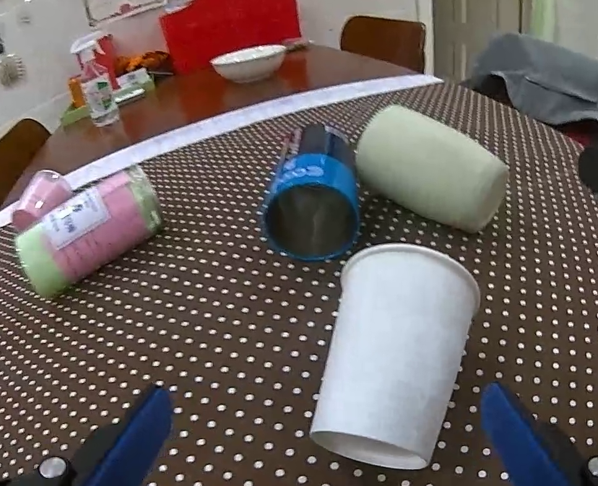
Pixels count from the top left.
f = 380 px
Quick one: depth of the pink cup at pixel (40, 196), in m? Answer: About 0.375 m
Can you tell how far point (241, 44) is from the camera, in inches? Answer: About 41.4 in
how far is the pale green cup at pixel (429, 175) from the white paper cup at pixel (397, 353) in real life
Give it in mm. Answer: About 157 mm
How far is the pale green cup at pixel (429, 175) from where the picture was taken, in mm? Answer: About 259 mm
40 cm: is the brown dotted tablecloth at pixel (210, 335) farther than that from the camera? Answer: Nope
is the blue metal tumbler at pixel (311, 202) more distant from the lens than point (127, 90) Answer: Nope
